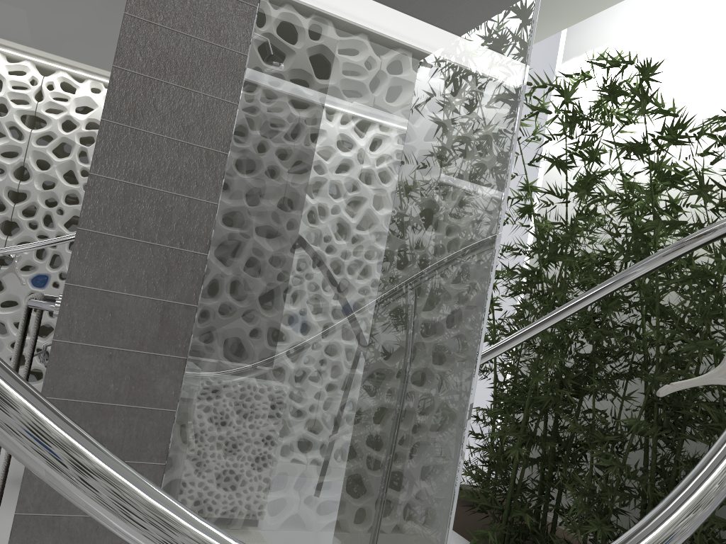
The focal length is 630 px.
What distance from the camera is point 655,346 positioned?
4.20m

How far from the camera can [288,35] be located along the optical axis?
169 cm

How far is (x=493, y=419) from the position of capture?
5624mm

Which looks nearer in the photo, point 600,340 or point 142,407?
point 142,407

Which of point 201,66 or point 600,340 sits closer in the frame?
point 201,66

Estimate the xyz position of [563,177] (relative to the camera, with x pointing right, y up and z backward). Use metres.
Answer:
(1.97, 0.93, -6.17)

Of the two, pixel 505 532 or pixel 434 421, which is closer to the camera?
pixel 434 421

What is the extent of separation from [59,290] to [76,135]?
4.66ft

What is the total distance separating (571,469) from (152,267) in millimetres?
4236

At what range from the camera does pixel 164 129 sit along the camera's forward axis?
5.12ft

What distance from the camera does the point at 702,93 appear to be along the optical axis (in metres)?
4.91

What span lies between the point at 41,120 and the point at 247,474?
5.98m

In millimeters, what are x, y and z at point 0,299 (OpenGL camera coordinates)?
(-3169, -245, -5495)

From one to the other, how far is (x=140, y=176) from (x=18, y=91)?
4.91 m

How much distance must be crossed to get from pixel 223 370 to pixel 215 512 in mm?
365

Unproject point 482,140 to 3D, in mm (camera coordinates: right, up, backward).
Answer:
(372, 409, -1956)

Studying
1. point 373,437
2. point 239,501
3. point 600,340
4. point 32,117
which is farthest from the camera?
point 32,117

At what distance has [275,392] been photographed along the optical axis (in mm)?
1684

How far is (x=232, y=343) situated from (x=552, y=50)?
10717 millimetres

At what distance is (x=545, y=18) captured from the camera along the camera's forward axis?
5003 millimetres

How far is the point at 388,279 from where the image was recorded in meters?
1.82

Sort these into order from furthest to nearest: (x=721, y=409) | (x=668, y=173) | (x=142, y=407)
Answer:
1. (x=668, y=173)
2. (x=721, y=409)
3. (x=142, y=407)

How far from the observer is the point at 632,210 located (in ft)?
14.4
